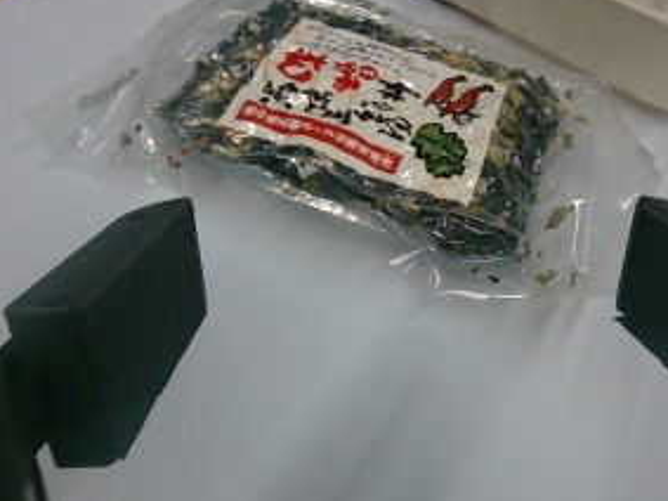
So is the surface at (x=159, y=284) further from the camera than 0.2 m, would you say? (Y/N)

N.

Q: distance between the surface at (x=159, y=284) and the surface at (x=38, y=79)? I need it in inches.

Approximately 9.3 in.

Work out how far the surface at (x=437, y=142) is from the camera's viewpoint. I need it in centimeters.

It's about 23.5 cm away.

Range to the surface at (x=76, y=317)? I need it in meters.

Estimated at 0.065 m.

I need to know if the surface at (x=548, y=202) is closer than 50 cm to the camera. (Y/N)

Y.

